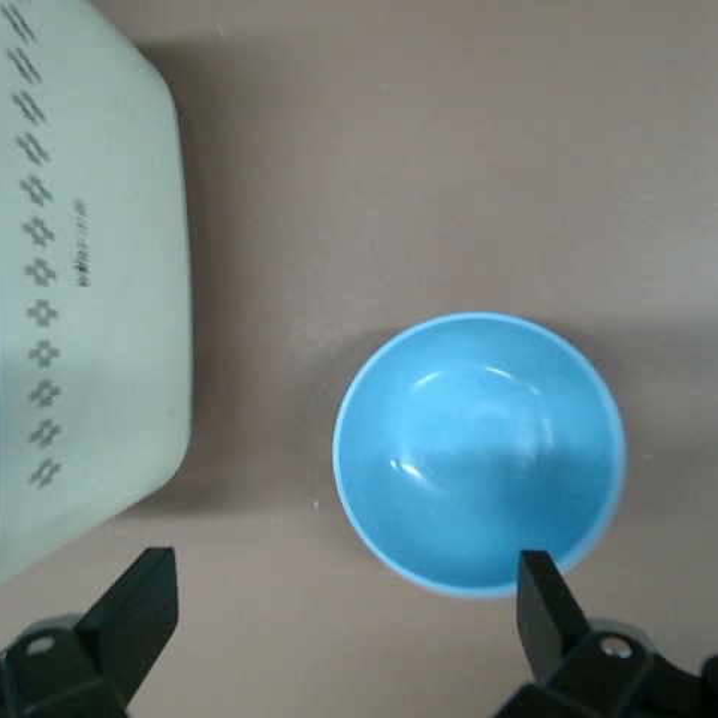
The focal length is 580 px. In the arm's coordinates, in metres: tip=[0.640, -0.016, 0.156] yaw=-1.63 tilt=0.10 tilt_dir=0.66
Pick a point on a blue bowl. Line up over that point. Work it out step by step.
Blue bowl: at (479, 445)
Going straight down, the gripper lands at: (379, 486)
Offset right in the picture ≈ 0.051 m
Offset up in the picture ≈ 0.018 m
Picture right, in the arm's axes = (cos(yaw), sin(yaw)) = (cos(-1.63), sin(-1.63)) = (-0.059, -0.998)
Picture up, in the arm's axes = (-sin(yaw), cos(yaw)) = (0.998, -0.059)
Move = offset right · picture right + offset up · picture up = 0.051 · (-0.059, -0.998) + 0.018 · (0.998, -0.059) = (0.015, -0.052) m
Target = tip + move = (0.640, -0.016) + (0.015, -0.052) = (0.655, -0.068) m
Distance to move = √(0.015² + (-0.052)²) = 0.054 m
Already lined up (within 0.02 m)? 0.054 ≥ 0.02, so no
